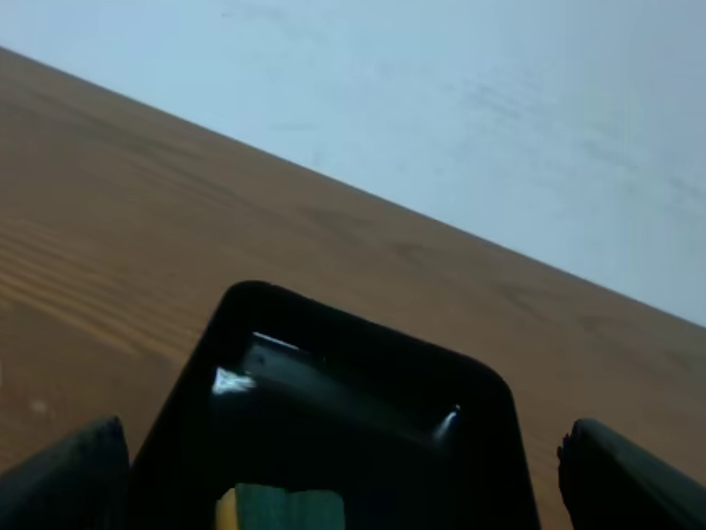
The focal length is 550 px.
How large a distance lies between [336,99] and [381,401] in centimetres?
33.5

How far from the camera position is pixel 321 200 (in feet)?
1.812

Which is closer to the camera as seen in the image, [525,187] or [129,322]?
[129,322]

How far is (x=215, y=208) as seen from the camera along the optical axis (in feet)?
1.543

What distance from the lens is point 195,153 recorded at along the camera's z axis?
537 millimetres

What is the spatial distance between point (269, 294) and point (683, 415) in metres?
0.385

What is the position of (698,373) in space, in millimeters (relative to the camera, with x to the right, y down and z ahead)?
(350, 110, 548)

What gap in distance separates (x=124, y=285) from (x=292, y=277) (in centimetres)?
12.5

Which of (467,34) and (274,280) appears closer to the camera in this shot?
(274,280)

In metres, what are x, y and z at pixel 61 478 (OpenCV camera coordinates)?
(-0.040, 0.029, 0.074)

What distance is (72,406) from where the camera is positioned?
27.2cm

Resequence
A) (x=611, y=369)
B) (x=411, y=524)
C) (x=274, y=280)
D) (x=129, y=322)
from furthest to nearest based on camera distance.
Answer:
(x=611, y=369) > (x=274, y=280) > (x=129, y=322) > (x=411, y=524)

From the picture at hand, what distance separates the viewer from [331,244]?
0.493m

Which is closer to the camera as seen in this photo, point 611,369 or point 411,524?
point 411,524

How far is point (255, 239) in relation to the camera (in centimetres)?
45.4

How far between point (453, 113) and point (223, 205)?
25.0cm

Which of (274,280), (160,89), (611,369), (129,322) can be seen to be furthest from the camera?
(160,89)

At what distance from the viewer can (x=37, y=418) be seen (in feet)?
0.855

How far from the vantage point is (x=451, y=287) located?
1.658 ft

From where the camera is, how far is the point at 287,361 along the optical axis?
33.9cm

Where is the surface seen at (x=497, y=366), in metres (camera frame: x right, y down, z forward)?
(0.114, 0.080, 0.431)

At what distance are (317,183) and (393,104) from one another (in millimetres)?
114

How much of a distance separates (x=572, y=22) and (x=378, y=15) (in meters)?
0.182
